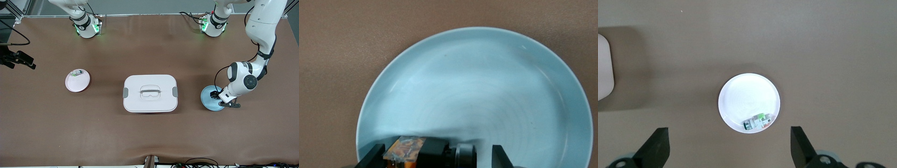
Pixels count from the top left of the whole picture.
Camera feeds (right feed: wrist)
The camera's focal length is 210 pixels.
> Teleop here, how wide is the pink plate at (737, 97) so I can set the jaws? Reply in plain English.
About 186 millimeters.
